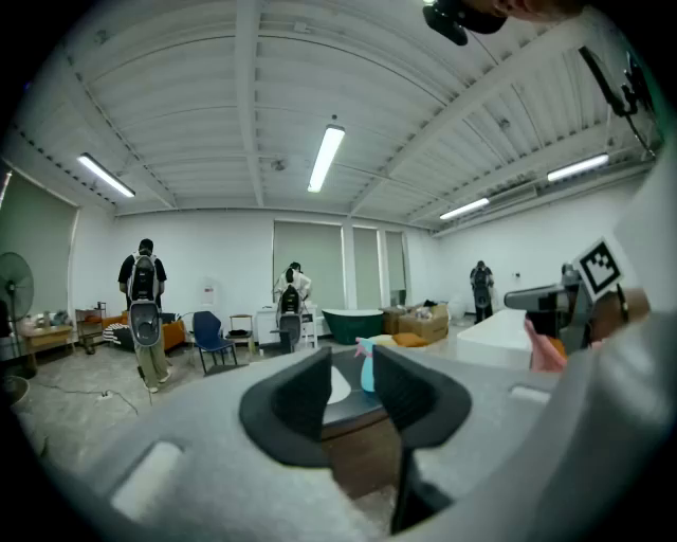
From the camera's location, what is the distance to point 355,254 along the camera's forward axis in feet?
11.93

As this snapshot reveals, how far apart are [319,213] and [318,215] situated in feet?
0.18

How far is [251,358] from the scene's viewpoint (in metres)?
2.03

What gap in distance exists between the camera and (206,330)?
1.61 m

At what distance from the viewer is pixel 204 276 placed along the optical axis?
2.37m

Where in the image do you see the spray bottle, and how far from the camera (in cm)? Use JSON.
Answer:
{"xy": [367, 368], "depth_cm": 50.8}

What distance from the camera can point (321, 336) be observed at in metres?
3.04

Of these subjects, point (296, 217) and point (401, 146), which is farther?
point (296, 217)

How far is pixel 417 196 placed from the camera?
9.670 feet

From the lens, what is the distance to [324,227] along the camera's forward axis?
136.68 inches

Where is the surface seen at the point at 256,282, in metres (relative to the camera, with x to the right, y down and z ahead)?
(-1.654, 0.246, 2.779)

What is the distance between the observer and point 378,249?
3.88 metres

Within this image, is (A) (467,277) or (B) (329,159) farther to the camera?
(A) (467,277)

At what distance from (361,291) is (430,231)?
2984 millimetres

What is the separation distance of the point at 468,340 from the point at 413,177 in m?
2.51

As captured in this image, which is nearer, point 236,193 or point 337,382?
point 337,382

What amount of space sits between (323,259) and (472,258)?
3.85m

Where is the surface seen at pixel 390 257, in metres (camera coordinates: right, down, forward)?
(1.187, -0.289, 3.980)
